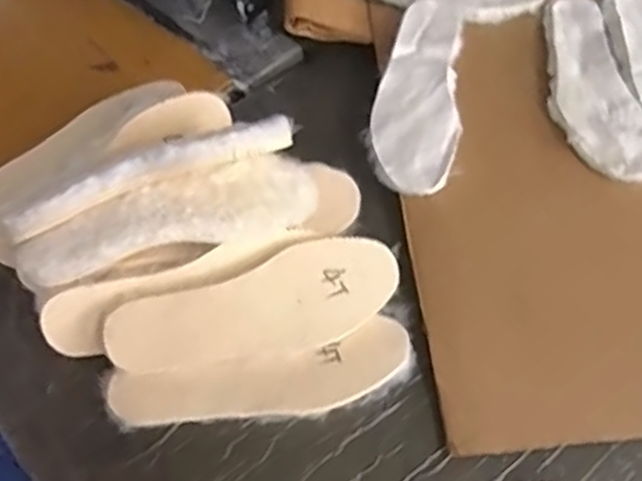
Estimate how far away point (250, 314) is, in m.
0.595
